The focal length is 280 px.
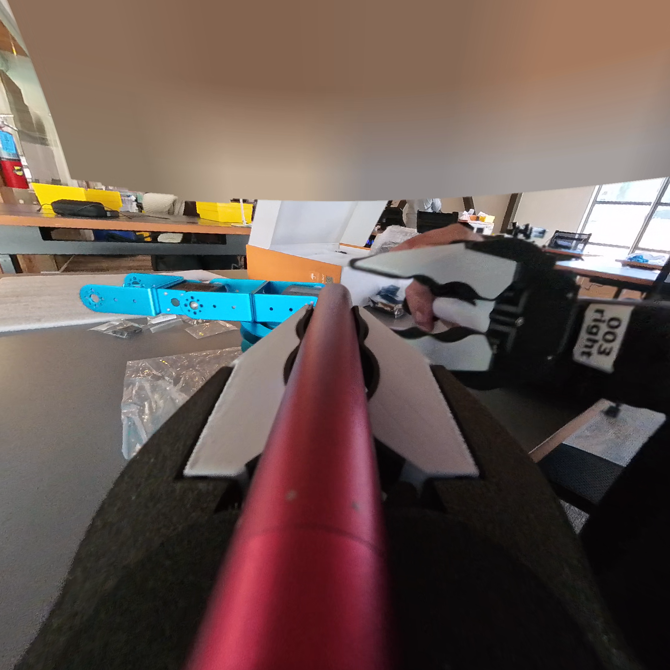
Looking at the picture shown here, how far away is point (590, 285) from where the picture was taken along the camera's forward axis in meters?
2.731

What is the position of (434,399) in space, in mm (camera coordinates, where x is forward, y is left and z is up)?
(82, -29, -19)

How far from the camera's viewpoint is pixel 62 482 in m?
0.176

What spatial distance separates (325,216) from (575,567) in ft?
2.585

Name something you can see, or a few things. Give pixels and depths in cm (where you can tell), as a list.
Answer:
- dark table [54, 417]: 22.5 cm
- crinkly clear plastic bag [162, 384]
- red metal rod [319, 453]: 5.1 cm

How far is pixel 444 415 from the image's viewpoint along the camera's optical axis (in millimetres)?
76

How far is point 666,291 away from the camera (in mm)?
1462

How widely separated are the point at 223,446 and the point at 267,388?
2.0 centimetres

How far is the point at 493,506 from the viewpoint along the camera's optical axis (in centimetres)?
5.7

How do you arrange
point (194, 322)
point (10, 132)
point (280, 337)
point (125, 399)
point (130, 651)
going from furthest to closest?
point (10, 132) > point (194, 322) > point (125, 399) > point (280, 337) > point (130, 651)

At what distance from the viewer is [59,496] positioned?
0.552ft

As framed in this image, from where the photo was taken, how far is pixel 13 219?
93.3cm

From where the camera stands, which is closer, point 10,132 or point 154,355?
point 154,355

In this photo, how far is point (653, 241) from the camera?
4375 mm

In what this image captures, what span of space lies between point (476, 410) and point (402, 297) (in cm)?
52.0

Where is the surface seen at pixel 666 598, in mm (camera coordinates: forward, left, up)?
(151, -178, -142)

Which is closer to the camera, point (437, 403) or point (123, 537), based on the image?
point (123, 537)

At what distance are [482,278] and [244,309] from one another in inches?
7.24
